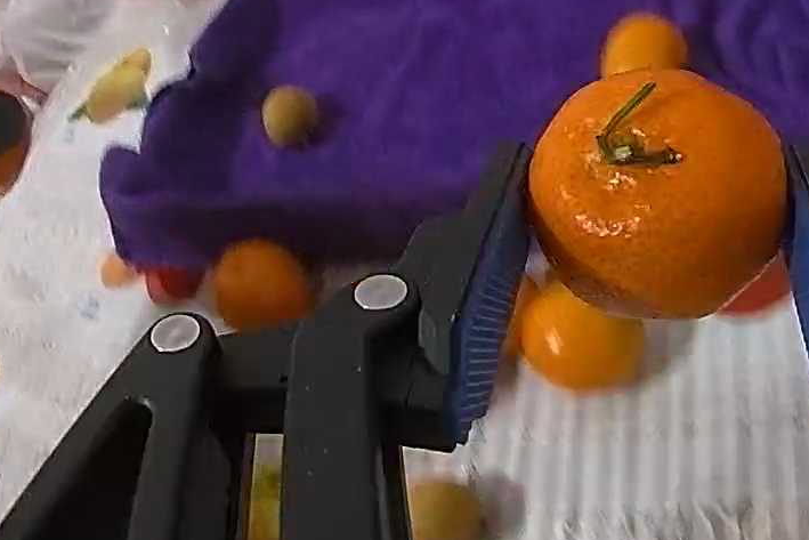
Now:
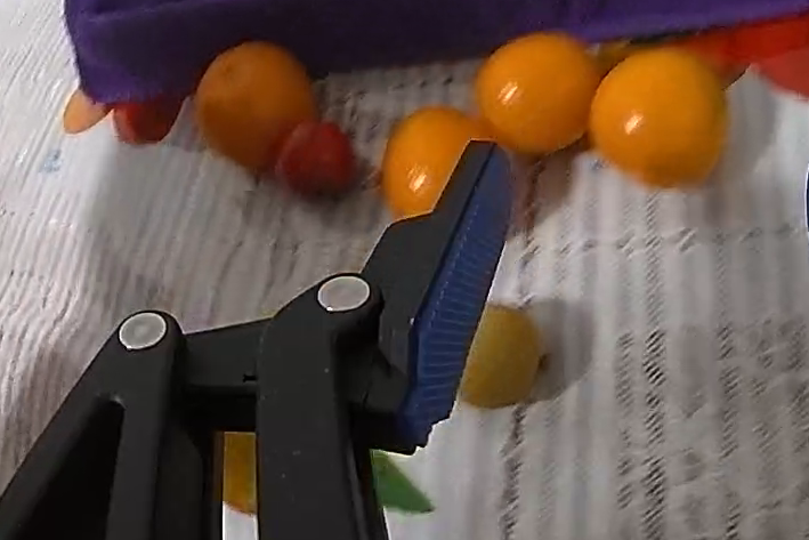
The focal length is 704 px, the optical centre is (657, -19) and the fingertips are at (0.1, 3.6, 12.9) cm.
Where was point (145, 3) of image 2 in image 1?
[167, 189]
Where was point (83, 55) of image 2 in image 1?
[116, 224]
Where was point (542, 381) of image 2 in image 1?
[482, 538]
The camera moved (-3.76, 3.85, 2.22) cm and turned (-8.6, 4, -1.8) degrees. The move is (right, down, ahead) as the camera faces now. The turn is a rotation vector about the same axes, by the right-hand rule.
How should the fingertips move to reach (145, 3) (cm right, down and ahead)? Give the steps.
Match in image 1: (167, 189)
Lens distortion: too large to triangulate
Depth by eye ≈ 21.9 cm
Right of the camera ≈ -19.8 cm
Down from the camera ≈ 0.9 cm
From the fingertips = (right, down, depth) − fingertips = (-19.8, 0.9, 21.9) − (0.1, 3.6, 12.9) = (-19.9, -2.7, 9.0) cm
Between the fingers? no
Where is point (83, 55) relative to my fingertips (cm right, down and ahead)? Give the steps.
Match in image 1: (116, 224)
Lens distortion: too large to triangulate
Depth by eye ≈ 20.6 cm
Right of the camera ≈ -22.4 cm
Down from the camera ≈ 2.9 cm
From the fingertips = (right, down, depth) − fingertips = (-22.4, 2.9, 20.6) − (0.1, 3.6, 12.9) = (-22.5, -0.7, 7.7) cm
Between the fingers? no
